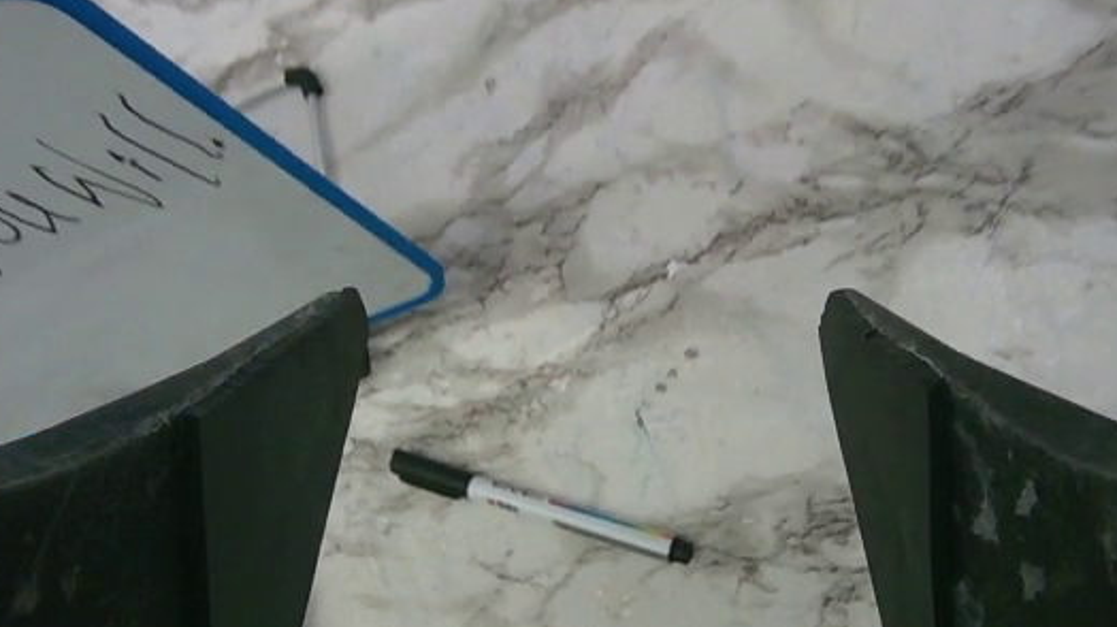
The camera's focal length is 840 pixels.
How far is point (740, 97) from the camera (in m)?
0.369
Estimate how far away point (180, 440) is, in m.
0.089
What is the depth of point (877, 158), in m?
0.343
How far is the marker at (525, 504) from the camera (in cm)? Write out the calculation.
True span ≈ 14.0 cm
Edges: (390, 462), (691, 556)
Apparent span = √((691 − 390)² + (556 − 462)²) = 315 px
Distance from the camera = focal length × true span / apparent span = 840 × 14.0 / 315 = 37.3 cm
